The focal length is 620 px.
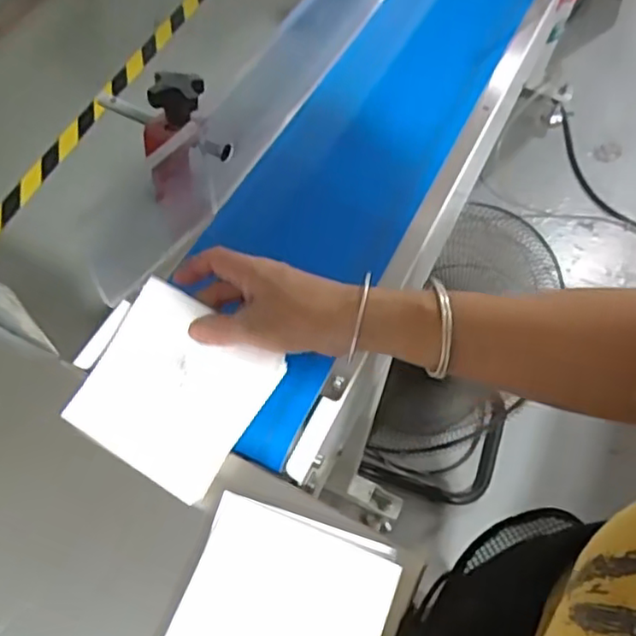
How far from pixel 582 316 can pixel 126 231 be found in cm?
137.1

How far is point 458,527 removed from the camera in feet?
4.11

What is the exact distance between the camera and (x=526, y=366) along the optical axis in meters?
0.39

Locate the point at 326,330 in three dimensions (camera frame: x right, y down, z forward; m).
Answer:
(0.005, 0.008, 0.403)

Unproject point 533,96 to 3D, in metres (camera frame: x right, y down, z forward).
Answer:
(0.605, -0.622, 1.751)

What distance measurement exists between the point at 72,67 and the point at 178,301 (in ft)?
6.54

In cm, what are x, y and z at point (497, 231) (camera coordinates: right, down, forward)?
(30.4, -14.7, 105.6)

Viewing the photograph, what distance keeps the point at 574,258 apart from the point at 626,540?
4.826 feet

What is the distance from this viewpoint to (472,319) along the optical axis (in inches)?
15.30

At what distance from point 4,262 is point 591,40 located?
1754 mm

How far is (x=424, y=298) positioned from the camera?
39.4 centimetres

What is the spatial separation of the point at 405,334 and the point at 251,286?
0.361 feet

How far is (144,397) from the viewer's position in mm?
445

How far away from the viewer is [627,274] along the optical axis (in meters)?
1.57

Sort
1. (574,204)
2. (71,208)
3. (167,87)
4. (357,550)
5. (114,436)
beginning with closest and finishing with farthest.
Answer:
1. (357,550)
2. (114,436)
3. (167,87)
4. (71,208)
5. (574,204)

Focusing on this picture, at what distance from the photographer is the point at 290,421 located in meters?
0.46

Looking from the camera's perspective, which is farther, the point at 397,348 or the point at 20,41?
the point at 20,41

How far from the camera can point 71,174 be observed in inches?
58.38

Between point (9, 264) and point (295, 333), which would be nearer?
point (295, 333)

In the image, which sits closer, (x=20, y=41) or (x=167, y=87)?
(x=167, y=87)

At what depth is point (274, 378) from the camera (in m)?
0.46

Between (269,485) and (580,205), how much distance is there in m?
1.51

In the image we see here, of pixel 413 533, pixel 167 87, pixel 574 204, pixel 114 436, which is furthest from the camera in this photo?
pixel 574 204
